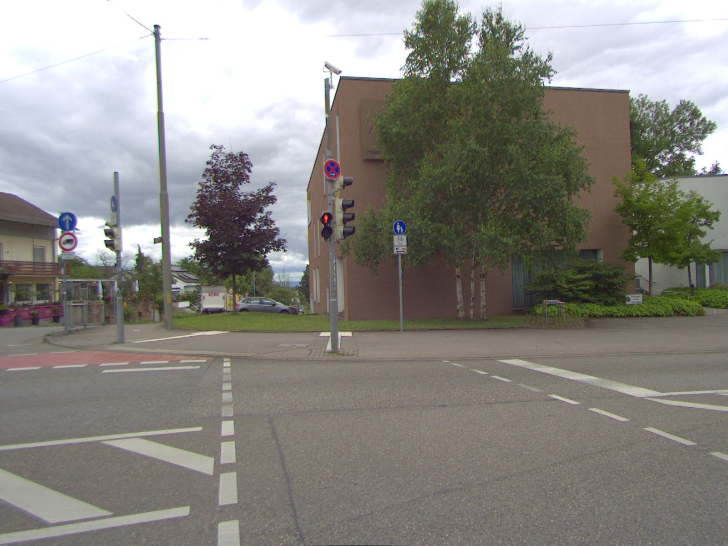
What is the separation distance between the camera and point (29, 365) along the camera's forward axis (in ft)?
25.4

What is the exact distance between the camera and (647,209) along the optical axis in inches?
713

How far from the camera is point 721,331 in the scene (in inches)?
508

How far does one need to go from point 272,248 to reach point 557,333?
13.7 m

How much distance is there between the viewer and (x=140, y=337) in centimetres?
1226

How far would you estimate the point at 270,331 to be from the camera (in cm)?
1280

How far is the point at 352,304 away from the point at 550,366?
38.7ft

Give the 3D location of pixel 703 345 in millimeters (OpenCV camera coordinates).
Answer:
(7800, 1601, 10354)

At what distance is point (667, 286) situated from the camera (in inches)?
974

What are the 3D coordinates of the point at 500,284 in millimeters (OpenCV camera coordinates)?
(6150, 478, 20280)

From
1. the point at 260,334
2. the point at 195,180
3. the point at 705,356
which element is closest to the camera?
the point at 705,356

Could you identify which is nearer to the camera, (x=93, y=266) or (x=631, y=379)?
(x=631, y=379)

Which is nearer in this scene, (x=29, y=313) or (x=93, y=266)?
(x=29, y=313)

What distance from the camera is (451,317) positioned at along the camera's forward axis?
16194 millimetres

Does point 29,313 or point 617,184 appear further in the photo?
point 29,313

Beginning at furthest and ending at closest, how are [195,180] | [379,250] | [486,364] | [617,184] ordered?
1. [195,180]
2. [617,184]
3. [379,250]
4. [486,364]

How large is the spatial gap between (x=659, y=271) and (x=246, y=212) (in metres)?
24.3

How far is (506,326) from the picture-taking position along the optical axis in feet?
44.6

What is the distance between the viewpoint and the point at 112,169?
37.6 feet

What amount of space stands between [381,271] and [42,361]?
12990mm

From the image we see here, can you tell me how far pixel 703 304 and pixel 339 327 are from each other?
60.8ft

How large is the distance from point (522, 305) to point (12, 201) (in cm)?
4134

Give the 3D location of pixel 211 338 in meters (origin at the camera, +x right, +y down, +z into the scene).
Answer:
(-3.95, 1.62, 11.55)
